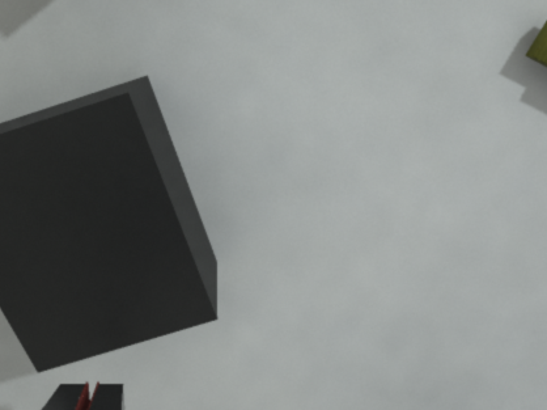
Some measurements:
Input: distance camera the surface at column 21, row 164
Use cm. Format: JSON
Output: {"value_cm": 11.2}
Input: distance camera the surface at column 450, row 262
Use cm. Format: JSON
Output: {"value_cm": 18.0}
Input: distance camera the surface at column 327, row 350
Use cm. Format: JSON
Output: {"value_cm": 18.9}
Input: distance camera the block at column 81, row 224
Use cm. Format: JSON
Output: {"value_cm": 12.0}
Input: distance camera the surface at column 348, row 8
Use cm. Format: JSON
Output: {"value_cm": 14.0}
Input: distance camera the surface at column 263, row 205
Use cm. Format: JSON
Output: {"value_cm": 16.2}
